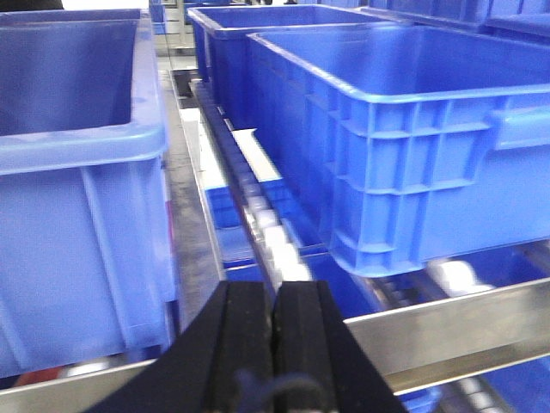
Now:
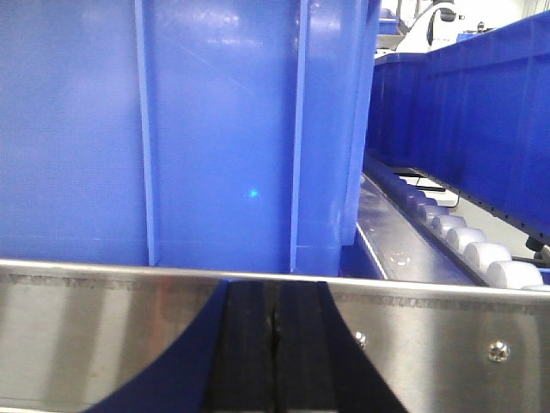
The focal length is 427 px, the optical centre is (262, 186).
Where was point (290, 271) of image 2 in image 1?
[136, 349]
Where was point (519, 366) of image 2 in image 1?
hidden
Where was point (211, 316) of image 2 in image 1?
on the gripper
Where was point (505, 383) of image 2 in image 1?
hidden
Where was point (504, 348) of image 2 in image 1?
hidden
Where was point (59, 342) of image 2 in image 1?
out of view
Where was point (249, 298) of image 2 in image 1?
on the gripper
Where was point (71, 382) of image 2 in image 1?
out of view
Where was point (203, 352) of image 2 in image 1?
on the gripper
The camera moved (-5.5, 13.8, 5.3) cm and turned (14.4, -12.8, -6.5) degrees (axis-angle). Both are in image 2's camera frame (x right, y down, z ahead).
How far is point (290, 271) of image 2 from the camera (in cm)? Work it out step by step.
Same point in image 1: (136, 349)
Lens distortion: small
With the camera's turn undone = (136, 349) rotated by (-14.4, 12.8, 6.5) degrees = (200, 464)
Disparity in y = 464 - 271 = 193 px
Pixels from centre = 464 - 186 = 278 px
Depth = (focal length * move down - pixels from centre * move ahead) / disparity = (427 * 13.8 - 278 * 5.3) / 193 = (5892.6 - 1473.4) / 193 = 4419.2 / 193 = 22.9 cm
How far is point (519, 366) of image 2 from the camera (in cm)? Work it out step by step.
Same point in image 1: hidden, so can't triangulate
Estimated depth ≈ 20.0 cm
